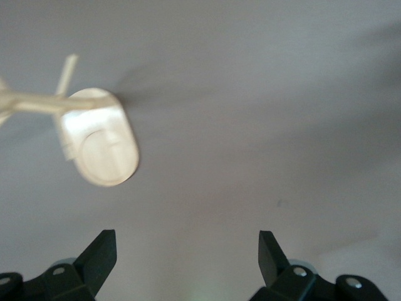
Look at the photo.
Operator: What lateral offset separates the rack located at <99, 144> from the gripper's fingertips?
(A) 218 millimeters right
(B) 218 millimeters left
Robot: (B) 218 millimeters left
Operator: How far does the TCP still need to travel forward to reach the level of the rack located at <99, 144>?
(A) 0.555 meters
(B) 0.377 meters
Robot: (B) 0.377 meters
